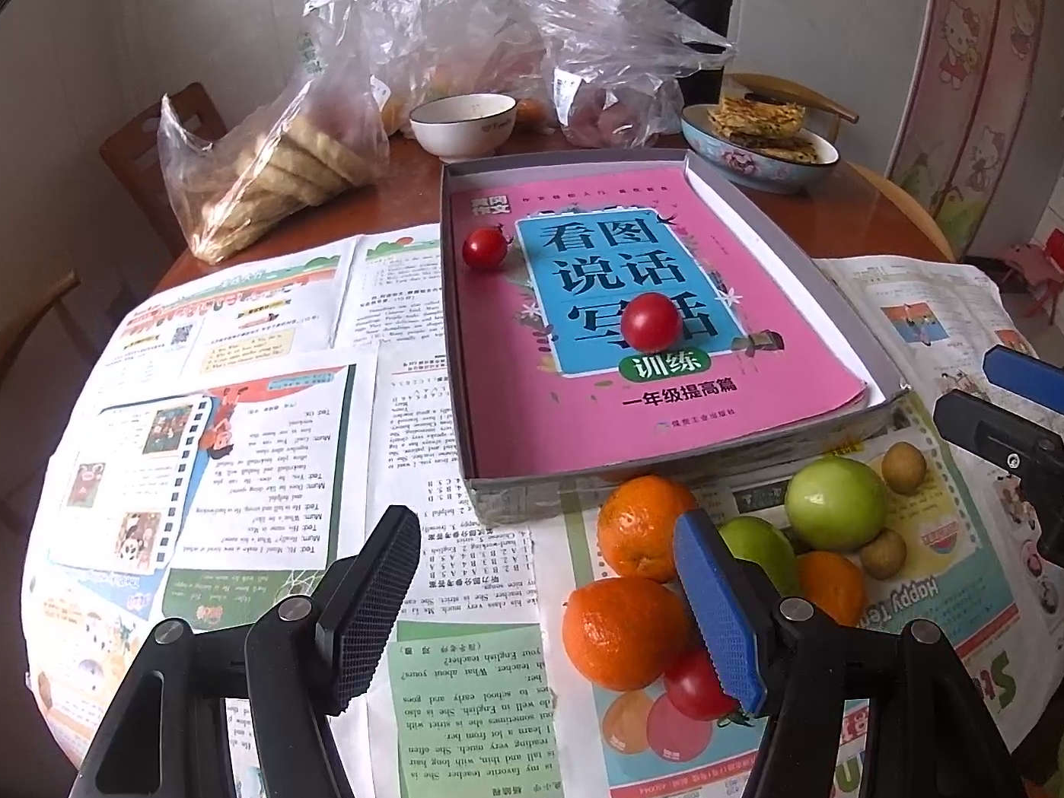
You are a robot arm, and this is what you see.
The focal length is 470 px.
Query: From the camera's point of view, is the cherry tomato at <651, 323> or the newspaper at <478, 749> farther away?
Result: the cherry tomato
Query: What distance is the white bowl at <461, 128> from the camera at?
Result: 39.3 centimetres
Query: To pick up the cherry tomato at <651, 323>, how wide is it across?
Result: 3.2 centimetres
